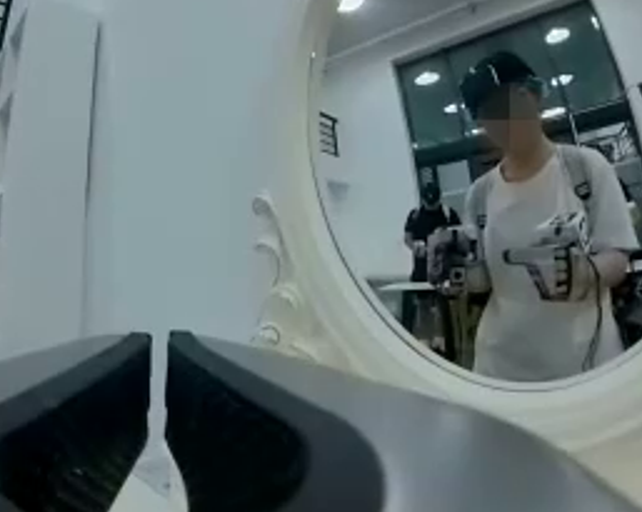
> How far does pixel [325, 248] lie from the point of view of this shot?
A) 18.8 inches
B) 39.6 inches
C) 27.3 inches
A
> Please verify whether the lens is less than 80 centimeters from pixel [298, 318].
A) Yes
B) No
A
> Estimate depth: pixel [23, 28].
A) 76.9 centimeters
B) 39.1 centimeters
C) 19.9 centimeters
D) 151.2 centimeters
A
